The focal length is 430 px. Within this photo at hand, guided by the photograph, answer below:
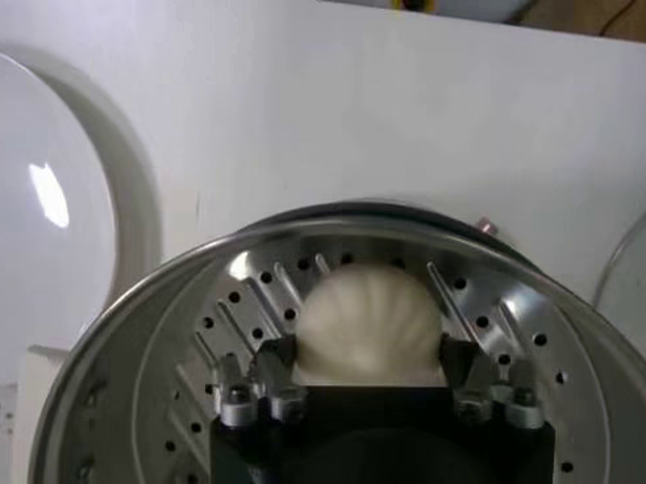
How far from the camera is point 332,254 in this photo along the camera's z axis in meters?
0.239

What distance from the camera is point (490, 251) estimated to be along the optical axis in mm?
158

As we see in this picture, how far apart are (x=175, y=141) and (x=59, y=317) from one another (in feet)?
0.679

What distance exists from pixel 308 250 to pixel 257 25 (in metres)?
0.231

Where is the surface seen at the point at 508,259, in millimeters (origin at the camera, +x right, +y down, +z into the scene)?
(69, 7, 156)

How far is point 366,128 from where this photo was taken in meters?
0.368

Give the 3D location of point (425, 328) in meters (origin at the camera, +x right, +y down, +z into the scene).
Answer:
(0.056, 0.047, 0.230)

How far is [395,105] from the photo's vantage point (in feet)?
1.185

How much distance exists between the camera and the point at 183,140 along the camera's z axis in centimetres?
39.2

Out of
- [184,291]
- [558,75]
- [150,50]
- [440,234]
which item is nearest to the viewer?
[440,234]

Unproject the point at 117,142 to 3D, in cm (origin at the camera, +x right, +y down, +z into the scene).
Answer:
(-18.6, -9.0, 40.1)

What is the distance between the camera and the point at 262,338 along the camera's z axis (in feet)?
0.837

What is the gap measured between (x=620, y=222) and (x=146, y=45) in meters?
0.434

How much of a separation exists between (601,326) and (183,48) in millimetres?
375

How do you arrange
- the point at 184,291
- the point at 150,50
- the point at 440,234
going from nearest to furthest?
the point at 440,234 → the point at 184,291 → the point at 150,50

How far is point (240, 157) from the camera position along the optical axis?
0.387 m

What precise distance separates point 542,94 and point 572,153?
5.5 centimetres

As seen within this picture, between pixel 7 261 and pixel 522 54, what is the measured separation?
51.1 cm

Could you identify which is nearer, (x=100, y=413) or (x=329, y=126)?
(x=100, y=413)

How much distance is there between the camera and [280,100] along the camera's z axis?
37.4 centimetres

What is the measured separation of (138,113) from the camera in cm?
39.4

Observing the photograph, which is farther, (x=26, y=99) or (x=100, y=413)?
(x=26, y=99)

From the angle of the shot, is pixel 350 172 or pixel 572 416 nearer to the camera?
pixel 572 416
